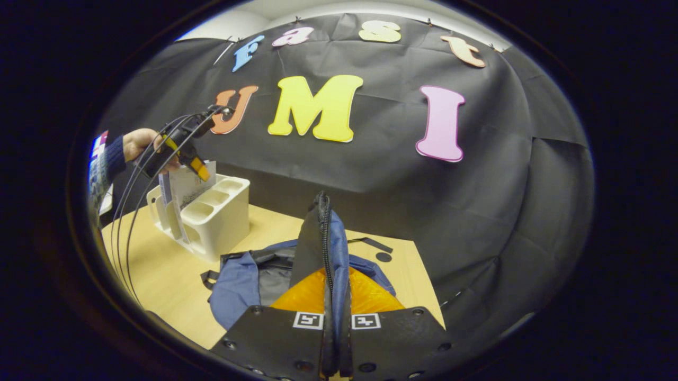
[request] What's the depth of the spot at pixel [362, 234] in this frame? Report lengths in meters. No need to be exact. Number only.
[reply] 0.67
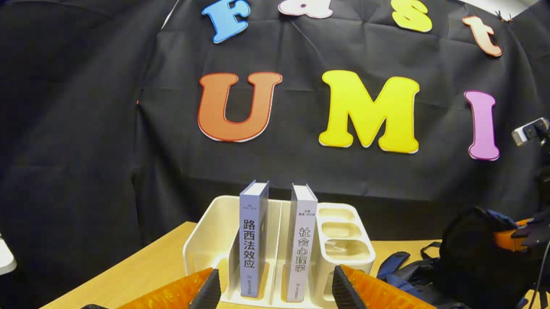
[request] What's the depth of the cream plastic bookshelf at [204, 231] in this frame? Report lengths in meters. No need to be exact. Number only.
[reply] 0.42
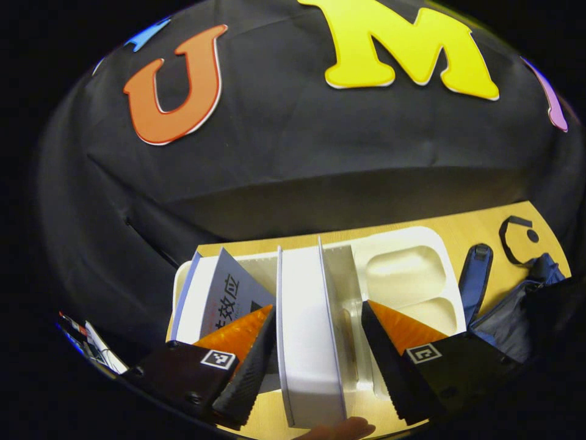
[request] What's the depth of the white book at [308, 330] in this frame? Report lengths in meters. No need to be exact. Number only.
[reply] 0.10
